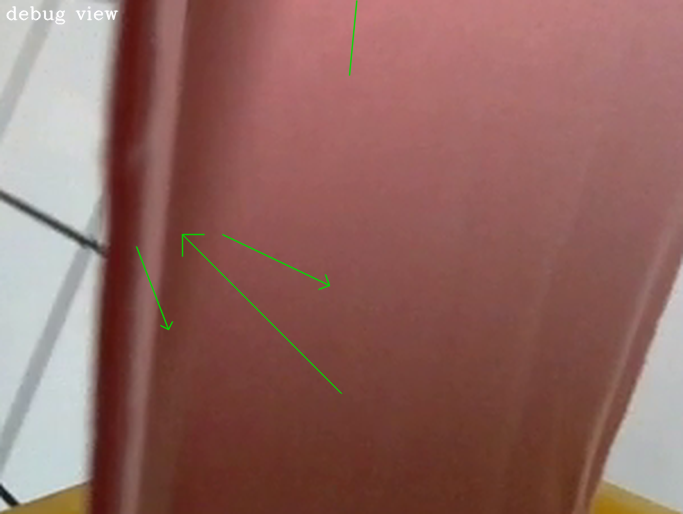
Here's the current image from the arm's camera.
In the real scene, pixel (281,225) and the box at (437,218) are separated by 0.011 meters, point to point.
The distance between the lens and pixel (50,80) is 0.393 meters.
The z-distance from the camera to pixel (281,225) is 0.063 meters.
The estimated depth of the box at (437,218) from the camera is 0.064 meters.
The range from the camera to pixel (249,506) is 0.068 meters.
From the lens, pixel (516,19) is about 0.061 meters away.
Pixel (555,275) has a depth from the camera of 0.066 meters.
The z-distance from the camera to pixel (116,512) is 0.071 meters.
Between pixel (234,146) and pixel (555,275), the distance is 0.025 meters.
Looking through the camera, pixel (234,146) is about 0.061 meters away.
